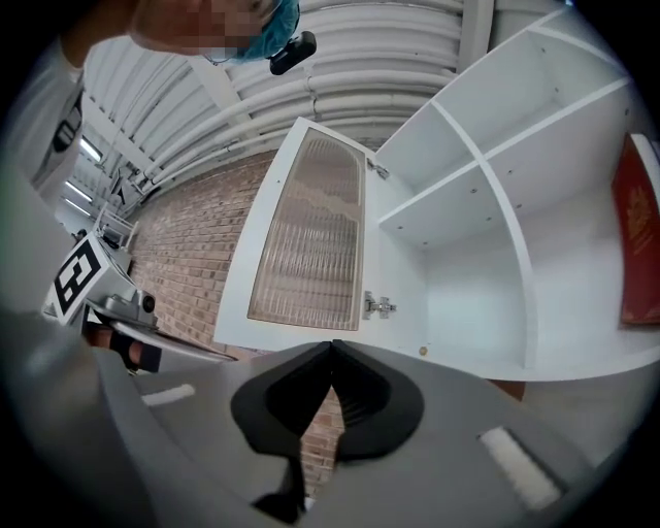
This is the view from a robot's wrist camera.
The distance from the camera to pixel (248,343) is 21 cm.
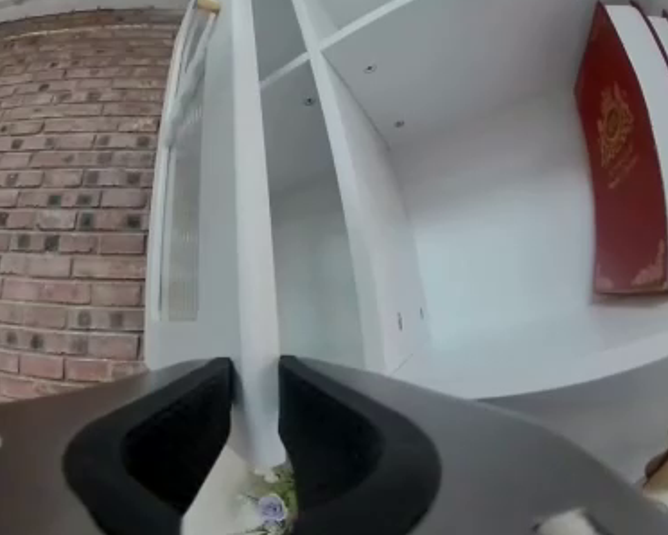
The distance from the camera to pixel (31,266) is 38 cm.
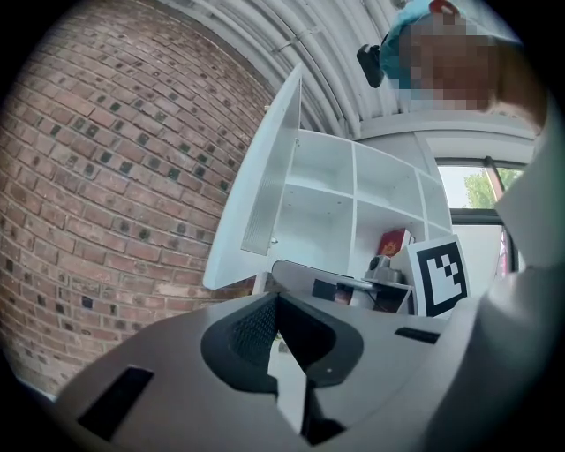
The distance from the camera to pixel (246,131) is 63 cm.
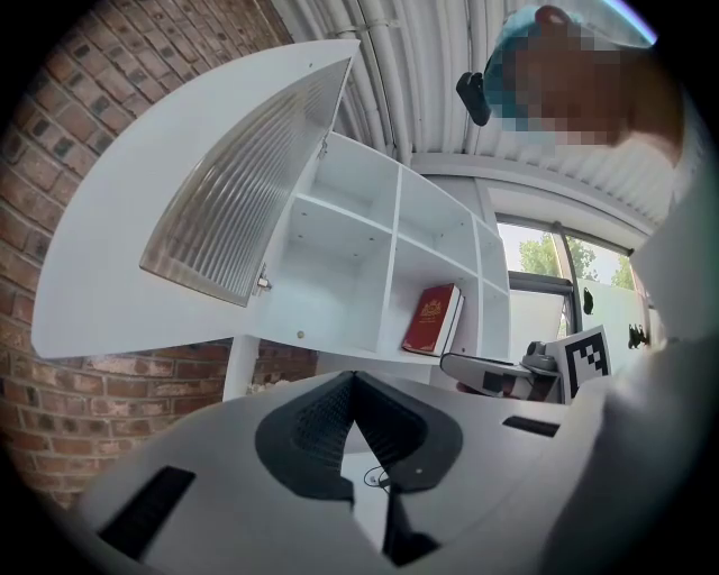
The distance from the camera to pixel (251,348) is 37 cm.
